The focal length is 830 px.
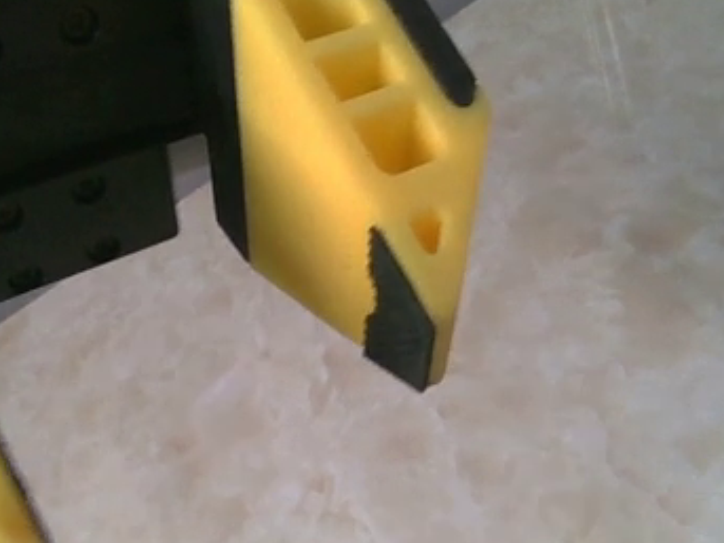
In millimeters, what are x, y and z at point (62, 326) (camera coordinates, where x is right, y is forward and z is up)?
(-249, 673, -45)

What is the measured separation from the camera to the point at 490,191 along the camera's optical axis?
577 millimetres

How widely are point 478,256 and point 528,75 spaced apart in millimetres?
191

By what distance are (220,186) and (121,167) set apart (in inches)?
0.74

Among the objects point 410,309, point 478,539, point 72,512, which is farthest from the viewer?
point 72,512

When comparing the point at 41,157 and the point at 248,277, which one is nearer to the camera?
the point at 41,157

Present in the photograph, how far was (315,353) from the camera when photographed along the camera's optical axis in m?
0.530

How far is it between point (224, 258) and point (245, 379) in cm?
13.7

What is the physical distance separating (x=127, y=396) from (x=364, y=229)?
19.66 inches

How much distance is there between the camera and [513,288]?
504 millimetres

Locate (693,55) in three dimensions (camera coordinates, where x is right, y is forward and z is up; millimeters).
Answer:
(223, 595, 144)

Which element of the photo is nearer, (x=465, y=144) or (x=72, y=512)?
(x=465, y=144)

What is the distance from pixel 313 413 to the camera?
494 millimetres

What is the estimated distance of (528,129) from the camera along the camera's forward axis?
1.993 ft

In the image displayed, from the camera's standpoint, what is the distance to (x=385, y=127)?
117 mm

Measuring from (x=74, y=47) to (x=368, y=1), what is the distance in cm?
4.9

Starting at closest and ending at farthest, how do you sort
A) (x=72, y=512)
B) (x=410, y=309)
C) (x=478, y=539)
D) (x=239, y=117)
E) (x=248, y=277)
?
(x=410, y=309) → (x=239, y=117) → (x=478, y=539) → (x=72, y=512) → (x=248, y=277)

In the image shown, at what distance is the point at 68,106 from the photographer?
0.143 meters

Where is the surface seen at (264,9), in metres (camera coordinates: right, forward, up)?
(-0.014, 0.120, 0.036)

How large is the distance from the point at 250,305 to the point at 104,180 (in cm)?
44.3

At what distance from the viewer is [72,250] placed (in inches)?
6.19

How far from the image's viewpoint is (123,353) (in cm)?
61.1

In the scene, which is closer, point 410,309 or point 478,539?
point 410,309
